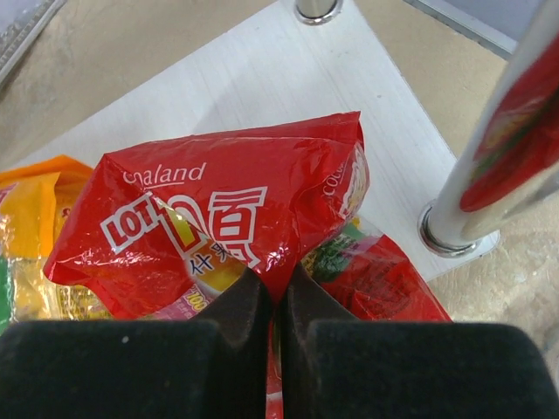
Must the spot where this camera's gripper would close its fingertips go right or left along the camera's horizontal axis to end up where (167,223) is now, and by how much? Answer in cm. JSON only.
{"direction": "left", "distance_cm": 3.8}

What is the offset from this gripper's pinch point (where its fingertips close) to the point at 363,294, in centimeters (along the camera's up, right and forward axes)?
(-1.2, 3.1, -1.8)

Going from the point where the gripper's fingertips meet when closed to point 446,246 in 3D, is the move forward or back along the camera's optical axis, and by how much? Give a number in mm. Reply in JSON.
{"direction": "forward", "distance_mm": 47}

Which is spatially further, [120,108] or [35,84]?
[35,84]

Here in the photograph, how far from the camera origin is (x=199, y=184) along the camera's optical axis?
11.3 cm

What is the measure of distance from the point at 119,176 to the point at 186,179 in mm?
35

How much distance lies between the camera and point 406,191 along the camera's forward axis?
0.674ft

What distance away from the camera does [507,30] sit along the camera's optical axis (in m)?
0.282

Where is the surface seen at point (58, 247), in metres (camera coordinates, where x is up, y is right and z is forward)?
(-0.013, -0.078, 0.132)

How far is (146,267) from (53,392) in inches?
4.21

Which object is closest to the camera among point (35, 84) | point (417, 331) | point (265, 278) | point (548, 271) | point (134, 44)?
point (417, 331)

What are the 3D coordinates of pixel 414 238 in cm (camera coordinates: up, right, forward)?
(-1.6, 7.1, 20.0)

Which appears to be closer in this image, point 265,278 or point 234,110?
point 265,278

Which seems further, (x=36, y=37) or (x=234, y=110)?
(x=36, y=37)

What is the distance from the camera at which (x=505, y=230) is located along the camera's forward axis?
0.243m

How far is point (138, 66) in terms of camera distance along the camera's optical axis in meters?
0.351

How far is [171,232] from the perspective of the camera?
0.135 metres

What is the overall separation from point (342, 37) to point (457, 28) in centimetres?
10.8

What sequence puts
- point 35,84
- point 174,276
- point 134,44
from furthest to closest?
point 35,84, point 134,44, point 174,276

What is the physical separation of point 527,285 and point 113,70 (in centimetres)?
38.1

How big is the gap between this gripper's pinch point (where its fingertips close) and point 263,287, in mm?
49

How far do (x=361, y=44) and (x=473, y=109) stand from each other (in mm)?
95

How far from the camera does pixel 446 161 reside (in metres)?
0.203

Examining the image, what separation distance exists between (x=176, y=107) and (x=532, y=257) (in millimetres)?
255

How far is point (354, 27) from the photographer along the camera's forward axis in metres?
0.242

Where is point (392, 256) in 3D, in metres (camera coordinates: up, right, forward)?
(-0.017, 0.042, 0.141)

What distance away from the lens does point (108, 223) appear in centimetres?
13.4
